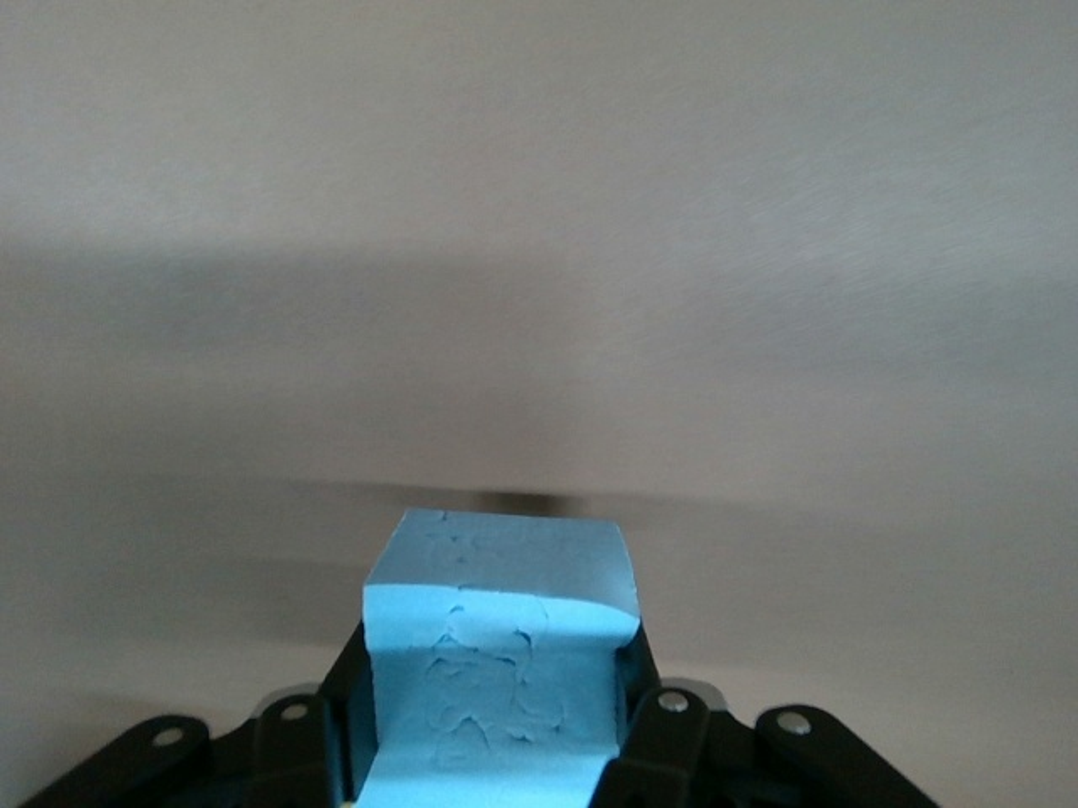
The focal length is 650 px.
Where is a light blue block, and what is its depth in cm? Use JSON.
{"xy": [499, 618], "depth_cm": 13.3}
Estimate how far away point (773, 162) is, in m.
0.197
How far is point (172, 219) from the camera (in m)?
0.203
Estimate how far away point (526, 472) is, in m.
0.217
